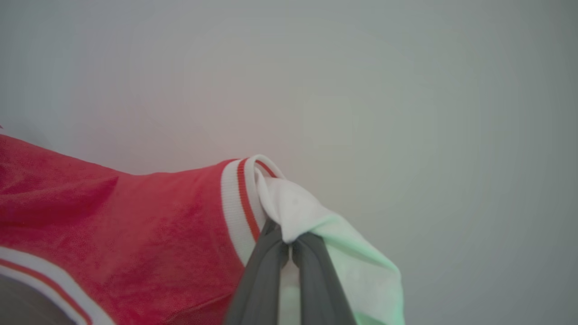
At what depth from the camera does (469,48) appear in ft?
0.47

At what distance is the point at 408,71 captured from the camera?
15.7cm

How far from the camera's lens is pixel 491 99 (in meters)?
0.15

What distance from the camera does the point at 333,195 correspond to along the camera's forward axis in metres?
0.20

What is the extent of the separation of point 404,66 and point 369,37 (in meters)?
0.03

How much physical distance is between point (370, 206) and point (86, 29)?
33.9cm

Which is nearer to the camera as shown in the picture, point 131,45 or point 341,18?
point 341,18

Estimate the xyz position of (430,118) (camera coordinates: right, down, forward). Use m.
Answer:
(0.103, -0.044, 0.162)

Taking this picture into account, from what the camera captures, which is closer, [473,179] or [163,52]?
[473,179]

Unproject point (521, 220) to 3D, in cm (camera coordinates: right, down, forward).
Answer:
(17.9, 3.2, 16.5)

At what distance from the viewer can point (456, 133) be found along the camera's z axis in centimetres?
16.0

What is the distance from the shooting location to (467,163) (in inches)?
6.46

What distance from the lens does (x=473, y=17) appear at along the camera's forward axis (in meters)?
0.14

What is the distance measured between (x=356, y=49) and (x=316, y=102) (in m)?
0.05

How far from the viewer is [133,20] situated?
0.664ft

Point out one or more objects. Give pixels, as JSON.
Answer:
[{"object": "garment", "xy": [136, 225]}]

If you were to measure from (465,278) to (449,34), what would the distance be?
0.20 meters

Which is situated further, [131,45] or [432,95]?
[131,45]
